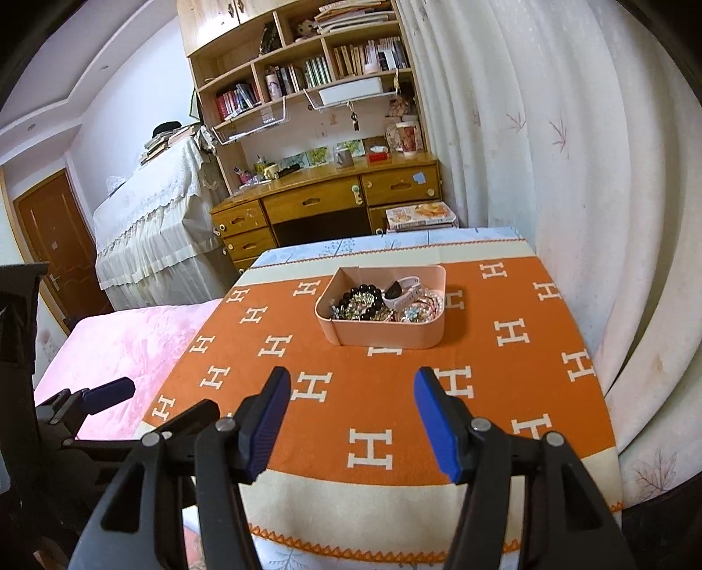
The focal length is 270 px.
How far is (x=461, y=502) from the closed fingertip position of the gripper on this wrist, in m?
0.183

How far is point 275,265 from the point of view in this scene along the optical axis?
2.093ft

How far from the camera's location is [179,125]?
4.069ft

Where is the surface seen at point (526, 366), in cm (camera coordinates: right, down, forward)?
(21.2, 7.9, 27.0)

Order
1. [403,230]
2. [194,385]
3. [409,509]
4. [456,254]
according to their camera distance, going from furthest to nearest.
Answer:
[403,230]
[456,254]
[194,385]
[409,509]

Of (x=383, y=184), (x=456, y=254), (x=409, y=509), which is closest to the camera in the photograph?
(x=409, y=509)

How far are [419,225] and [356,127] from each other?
675 millimetres

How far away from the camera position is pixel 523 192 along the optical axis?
0.495 meters

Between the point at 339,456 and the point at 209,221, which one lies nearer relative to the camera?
the point at 339,456

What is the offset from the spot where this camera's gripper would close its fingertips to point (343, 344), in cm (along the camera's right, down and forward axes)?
(-1.3, 2.4, 24.9)

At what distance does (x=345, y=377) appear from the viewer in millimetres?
334

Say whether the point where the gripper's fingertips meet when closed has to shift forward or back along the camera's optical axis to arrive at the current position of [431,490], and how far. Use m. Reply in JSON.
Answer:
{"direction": "forward", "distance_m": 0.068}

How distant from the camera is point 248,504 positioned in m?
0.213

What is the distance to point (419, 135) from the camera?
3.961ft

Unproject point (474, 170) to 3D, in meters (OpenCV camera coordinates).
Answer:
(0.375, -0.402, 0.690)

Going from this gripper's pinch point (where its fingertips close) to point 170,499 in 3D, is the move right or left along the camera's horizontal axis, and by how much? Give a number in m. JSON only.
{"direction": "left", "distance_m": 0.057}

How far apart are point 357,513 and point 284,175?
1676 mm

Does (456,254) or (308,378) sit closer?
(308,378)

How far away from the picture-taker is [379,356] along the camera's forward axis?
1.141ft

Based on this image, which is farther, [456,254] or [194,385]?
[456,254]

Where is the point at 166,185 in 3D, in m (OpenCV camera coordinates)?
(-1.141, -0.719, 1.243)

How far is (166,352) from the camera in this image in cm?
68.0

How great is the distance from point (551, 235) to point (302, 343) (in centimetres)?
45.0

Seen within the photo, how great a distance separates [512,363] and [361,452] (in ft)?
0.676

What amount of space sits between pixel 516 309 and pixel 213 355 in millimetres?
503

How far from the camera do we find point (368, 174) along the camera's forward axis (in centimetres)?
107.9

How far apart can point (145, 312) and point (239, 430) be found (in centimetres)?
124.0
